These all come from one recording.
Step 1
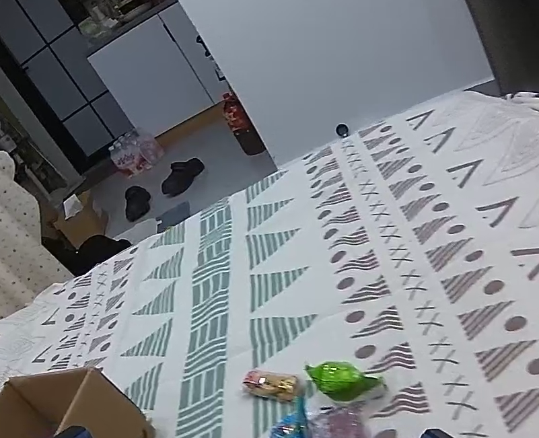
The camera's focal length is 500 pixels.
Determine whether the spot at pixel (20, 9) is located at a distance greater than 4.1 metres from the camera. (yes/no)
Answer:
no
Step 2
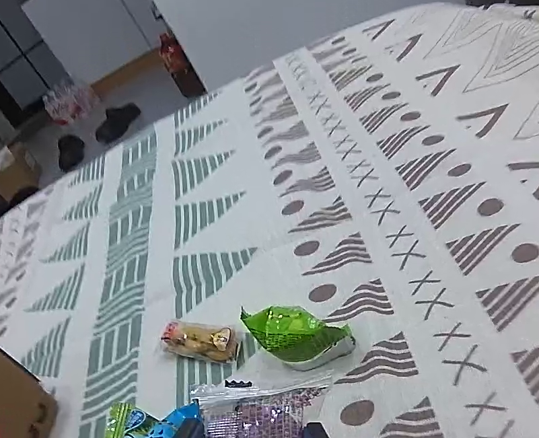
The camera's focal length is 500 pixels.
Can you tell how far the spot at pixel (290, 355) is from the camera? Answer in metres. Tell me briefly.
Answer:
It's 0.26 metres away.
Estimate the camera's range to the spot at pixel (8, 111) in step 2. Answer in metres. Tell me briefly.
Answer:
That's 3.17 metres.
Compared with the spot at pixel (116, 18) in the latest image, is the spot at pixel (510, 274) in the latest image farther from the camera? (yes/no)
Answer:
no
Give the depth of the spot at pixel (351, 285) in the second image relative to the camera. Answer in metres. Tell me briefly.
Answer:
0.31 metres, roughly.
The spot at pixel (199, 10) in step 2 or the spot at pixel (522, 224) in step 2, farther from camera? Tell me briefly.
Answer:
That would be the spot at pixel (199, 10) in step 2.
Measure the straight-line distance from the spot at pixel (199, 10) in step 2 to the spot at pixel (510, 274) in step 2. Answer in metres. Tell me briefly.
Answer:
About 1.40 metres.
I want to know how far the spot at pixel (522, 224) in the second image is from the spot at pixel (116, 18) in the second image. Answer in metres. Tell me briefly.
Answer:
Best guess: 2.67 metres.
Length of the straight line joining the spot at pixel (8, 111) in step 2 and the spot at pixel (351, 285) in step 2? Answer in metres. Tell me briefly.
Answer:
Approximately 3.53 metres.
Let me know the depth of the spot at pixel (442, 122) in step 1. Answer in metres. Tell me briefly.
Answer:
0.62 metres or so.
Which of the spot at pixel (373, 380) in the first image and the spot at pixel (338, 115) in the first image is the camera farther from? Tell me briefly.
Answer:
My answer is the spot at pixel (338, 115) in the first image.
